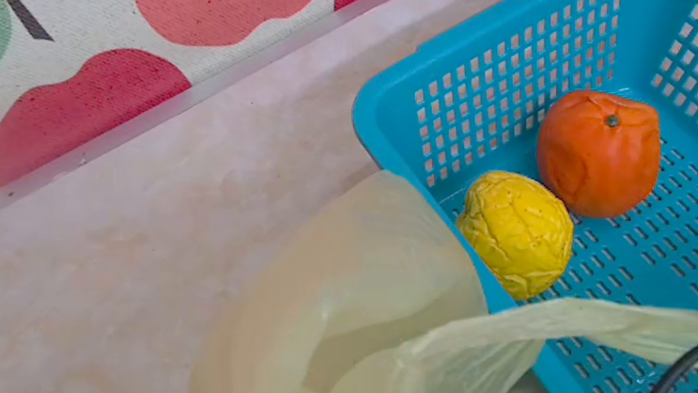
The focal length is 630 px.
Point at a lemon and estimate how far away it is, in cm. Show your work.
Position in the image: (511, 222)
Edge pixels: (480, 178), (558, 277)
Size in pixels = sqrt((558 - 480)**2 + (277 - 178)**2) = 126 px
True size ~ 6.9 cm
Distance = focal length * true size / size in pixels = 630 * 6.9 / 126 = 34.5 cm
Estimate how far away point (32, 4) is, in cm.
45.3
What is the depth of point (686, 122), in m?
0.45
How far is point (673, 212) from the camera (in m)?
0.42
